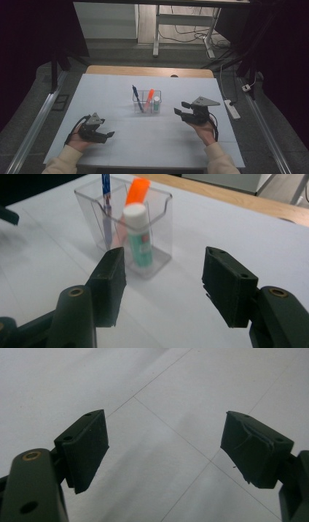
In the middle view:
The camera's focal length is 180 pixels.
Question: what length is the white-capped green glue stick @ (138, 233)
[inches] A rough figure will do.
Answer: It measures roughly 3 in.

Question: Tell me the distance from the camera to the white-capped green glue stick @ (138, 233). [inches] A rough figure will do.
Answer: About 7 in from the camera.

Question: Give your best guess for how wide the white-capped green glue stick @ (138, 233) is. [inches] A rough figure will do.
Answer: Around 1 in across.

